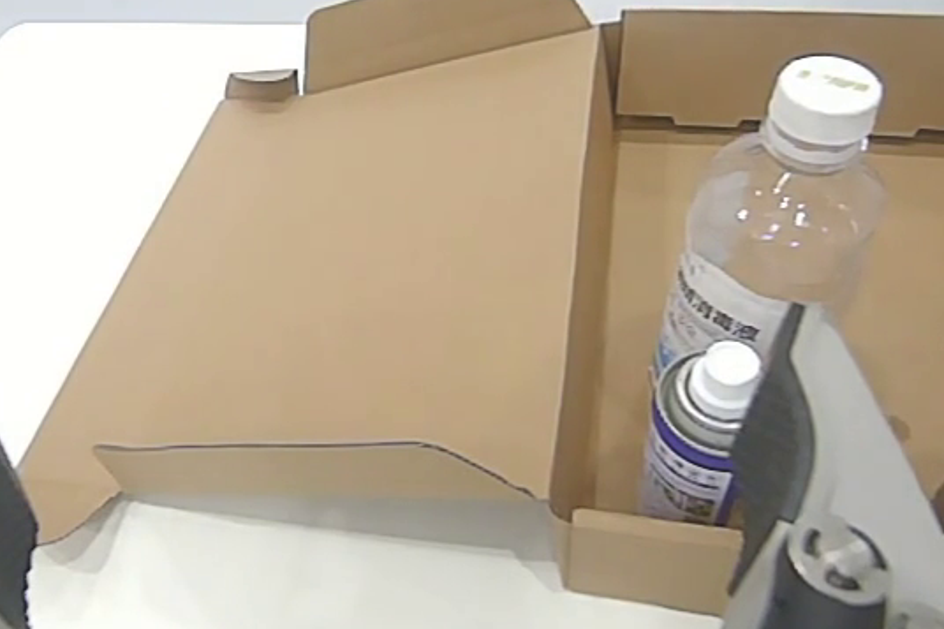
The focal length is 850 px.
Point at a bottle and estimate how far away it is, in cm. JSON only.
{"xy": [784, 214], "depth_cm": 27.3}
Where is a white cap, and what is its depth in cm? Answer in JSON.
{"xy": [825, 104], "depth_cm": 25.0}
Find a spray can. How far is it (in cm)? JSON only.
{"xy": [698, 400], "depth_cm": 27.8}
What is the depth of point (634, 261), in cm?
45.3
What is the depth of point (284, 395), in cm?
39.5
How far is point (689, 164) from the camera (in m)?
0.492
